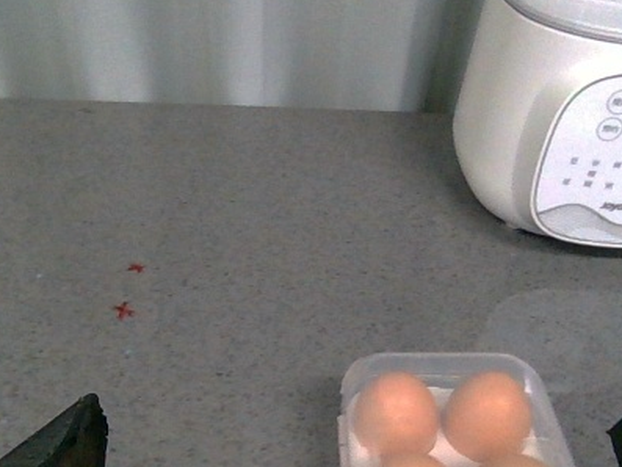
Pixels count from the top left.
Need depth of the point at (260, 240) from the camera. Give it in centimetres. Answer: Approximately 49.3 cm
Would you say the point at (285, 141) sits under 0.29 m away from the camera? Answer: No
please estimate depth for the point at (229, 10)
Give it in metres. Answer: Approximately 0.655 m
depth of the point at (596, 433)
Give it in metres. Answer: Approximately 0.354 m
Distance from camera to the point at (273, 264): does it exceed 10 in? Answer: Yes
